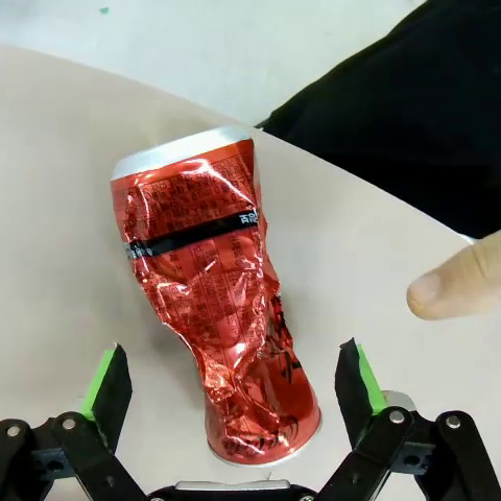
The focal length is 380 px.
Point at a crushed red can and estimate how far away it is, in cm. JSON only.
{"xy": [191, 223], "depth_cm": 11.5}
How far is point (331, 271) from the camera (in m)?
0.174
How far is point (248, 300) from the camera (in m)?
0.123
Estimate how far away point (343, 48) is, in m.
1.057
